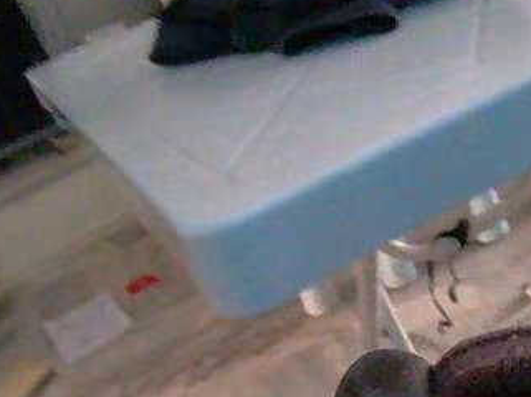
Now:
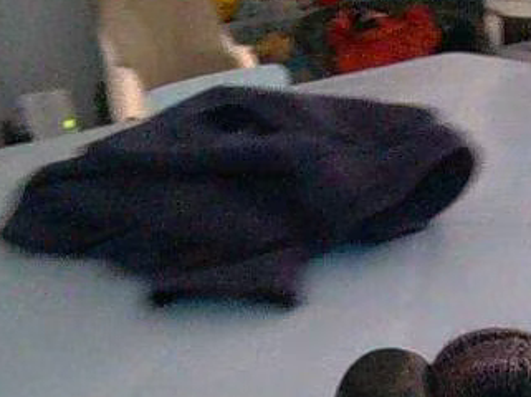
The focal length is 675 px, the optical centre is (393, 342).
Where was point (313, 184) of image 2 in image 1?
out of view
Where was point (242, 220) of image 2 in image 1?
out of view
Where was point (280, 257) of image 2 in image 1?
[373, 6]
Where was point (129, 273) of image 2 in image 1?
[259, 51]
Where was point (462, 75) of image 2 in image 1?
out of view
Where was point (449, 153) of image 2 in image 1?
out of view
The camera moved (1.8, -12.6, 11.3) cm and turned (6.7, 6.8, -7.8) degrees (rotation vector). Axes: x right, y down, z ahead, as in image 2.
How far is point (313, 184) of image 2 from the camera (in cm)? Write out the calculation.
In image 1: out of view, so can't triangulate
Depth ≈ 34.9 cm
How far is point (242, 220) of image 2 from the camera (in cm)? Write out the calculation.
In image 1: out of view, so can't triangulate
Depth ≈ 34.5 cm
